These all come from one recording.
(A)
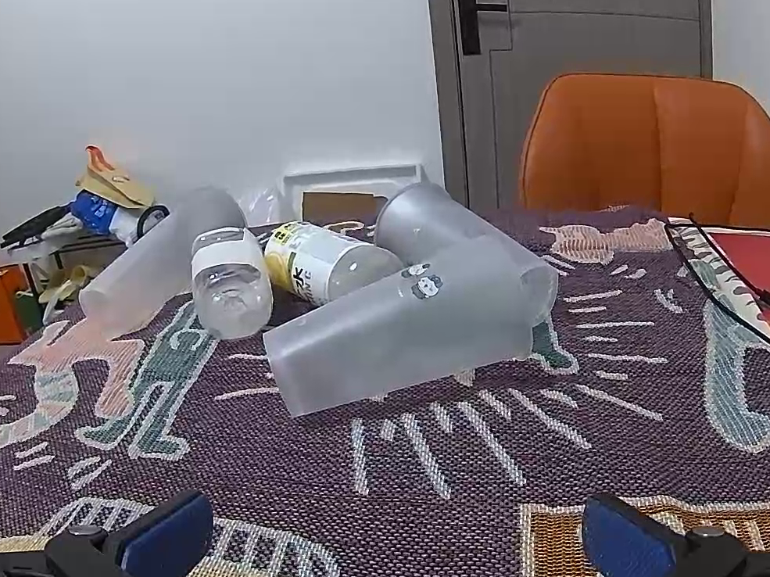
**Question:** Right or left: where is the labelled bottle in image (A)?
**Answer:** left

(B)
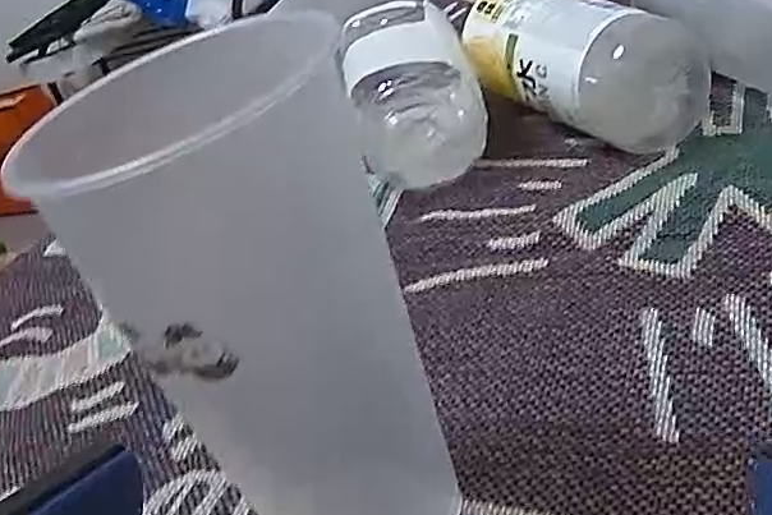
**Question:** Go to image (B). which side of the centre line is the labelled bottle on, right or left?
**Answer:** right

